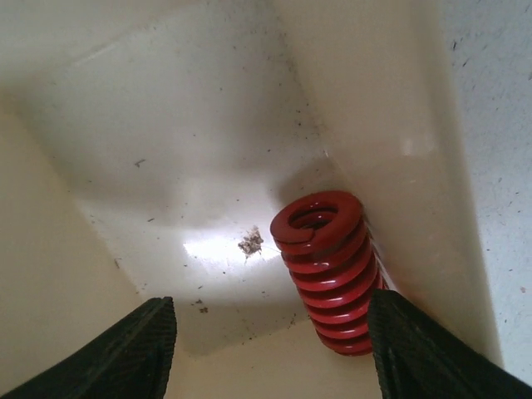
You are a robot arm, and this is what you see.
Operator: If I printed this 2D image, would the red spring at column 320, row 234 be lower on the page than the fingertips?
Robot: No.
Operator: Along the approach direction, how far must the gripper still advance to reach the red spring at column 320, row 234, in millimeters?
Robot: Approx. 13 millimeters.
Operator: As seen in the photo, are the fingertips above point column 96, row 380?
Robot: Yes.
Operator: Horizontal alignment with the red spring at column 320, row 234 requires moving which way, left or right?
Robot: Right.
